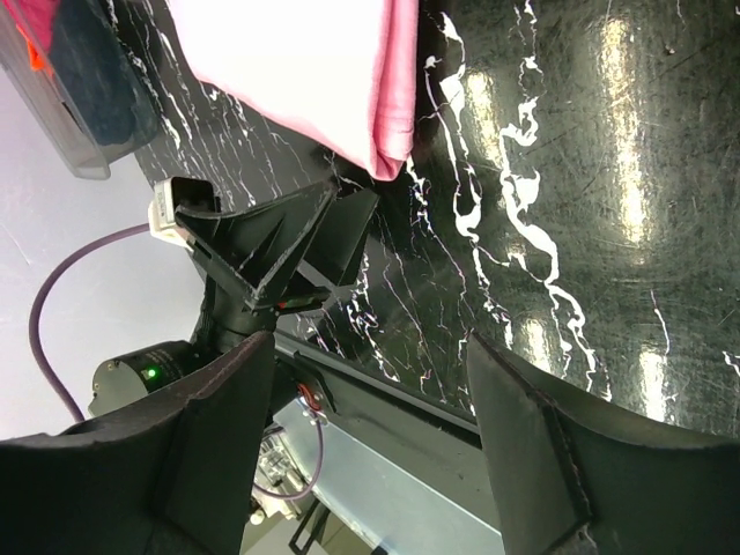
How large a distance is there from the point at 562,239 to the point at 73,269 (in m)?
0.795

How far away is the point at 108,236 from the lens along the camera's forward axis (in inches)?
29.68

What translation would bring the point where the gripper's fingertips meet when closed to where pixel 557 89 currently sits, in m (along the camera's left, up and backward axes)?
(-0.080, 0.102, -0.043)

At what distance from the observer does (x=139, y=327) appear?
82.8 centimetres

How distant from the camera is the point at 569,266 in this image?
235 mm

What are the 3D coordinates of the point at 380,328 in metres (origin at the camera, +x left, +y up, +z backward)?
(-0.006, -0.043, -0.424)

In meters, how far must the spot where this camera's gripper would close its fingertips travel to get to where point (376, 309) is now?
0.260

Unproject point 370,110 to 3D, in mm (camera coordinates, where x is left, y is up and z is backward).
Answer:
(2, 90, -236)

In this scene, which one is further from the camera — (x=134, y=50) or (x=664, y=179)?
(x=134, y=50)

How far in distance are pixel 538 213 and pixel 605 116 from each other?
59 mm

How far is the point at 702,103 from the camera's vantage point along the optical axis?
0.158 m

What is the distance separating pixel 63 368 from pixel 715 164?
0.905m

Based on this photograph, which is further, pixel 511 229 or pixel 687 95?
pixel 511 229

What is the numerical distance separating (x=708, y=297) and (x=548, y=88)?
113 mm

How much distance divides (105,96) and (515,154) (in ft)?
1.839

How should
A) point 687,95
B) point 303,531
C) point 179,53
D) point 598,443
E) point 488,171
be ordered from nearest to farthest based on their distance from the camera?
point 598,443
point 687,95
point 488,171
point 179,53
point 303,531

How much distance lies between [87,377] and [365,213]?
713 millimetres

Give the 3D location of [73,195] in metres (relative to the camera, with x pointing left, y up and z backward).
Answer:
(0.495, 0.142, -0.735)

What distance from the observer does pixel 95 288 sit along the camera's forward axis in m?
0.775

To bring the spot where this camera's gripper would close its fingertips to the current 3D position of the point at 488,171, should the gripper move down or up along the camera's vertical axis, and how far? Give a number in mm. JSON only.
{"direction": "up", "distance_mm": 78}

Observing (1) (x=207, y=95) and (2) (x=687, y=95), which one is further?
(1) (x=207, y=95)

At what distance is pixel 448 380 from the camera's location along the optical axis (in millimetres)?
383

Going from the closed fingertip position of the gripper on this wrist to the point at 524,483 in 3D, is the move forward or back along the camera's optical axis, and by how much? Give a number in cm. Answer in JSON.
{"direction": "back", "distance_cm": 5.5}

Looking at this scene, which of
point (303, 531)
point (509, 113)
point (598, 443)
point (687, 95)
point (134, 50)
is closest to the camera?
point (598, 443)

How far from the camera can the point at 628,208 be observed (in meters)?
0.196

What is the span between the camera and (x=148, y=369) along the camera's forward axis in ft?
0.942

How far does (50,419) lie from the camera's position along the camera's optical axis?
0.760 meters
